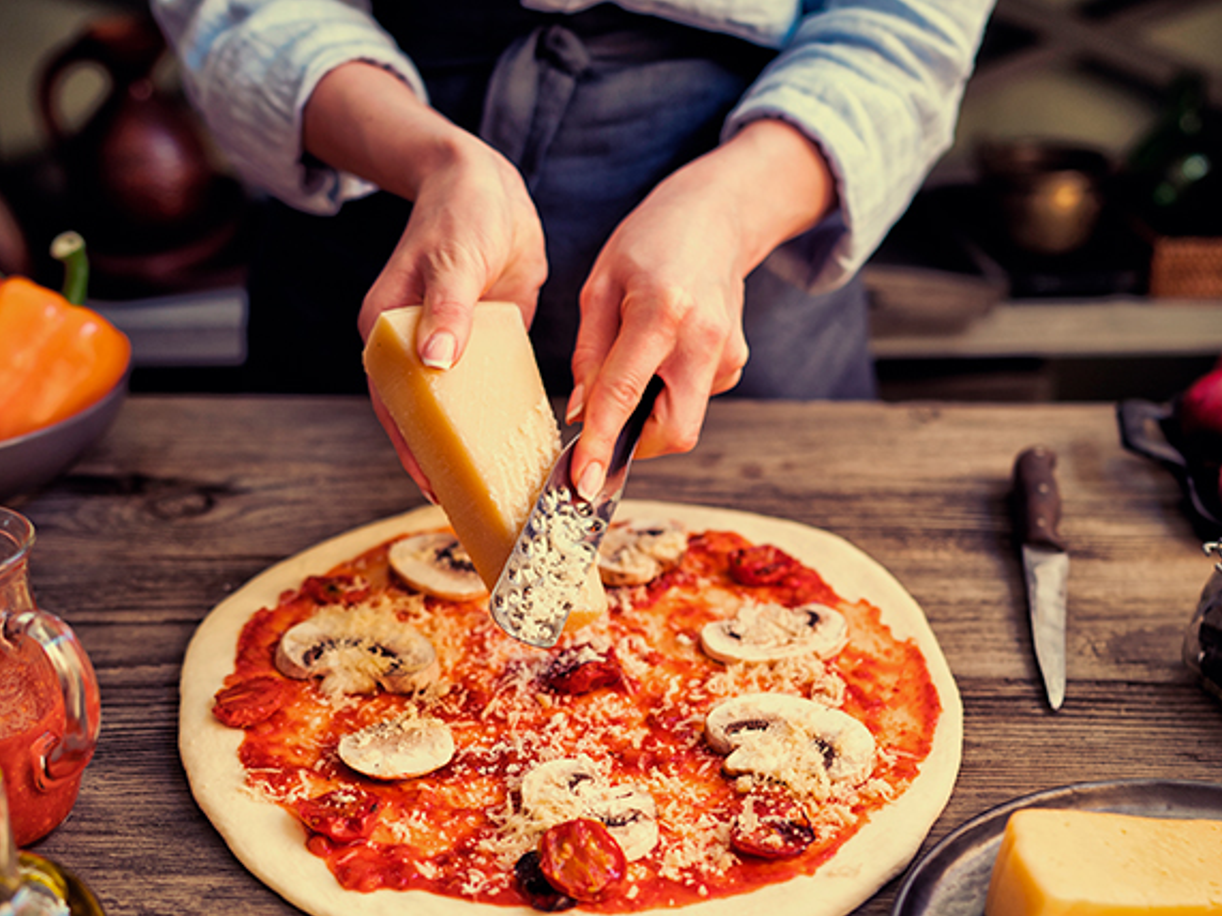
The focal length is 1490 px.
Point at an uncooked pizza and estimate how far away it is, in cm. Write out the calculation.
Location: (578, 739)
Endpoints: (180, 745), (957, 739)
Span in pixels = √((957 − 180)² + (745 − 739)²) = 777 px
True span ≈ 30.7 cm
Distance = focal length × true span / span in pixels = 1490 × 30.7 / 777 = 58.9 cm
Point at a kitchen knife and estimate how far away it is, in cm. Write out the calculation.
Location: (1043, 563)
Endpoints: (1034, 446), (1056, 707)
Span in pixels = √((1056 − 1034)² + (707 − 446)²) = 262 px
True span ≈ 12.6 cm
Distance = focal length × true span / span in pixels = 1490 × 12.6 / 262 = 71.7 cm
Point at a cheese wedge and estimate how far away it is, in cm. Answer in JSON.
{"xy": [1146, 891], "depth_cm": 49.4}
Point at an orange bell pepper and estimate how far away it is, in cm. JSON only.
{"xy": [28, 360], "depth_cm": 72.8}
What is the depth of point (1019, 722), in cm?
62.0
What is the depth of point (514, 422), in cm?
61.6
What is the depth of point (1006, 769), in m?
0.595
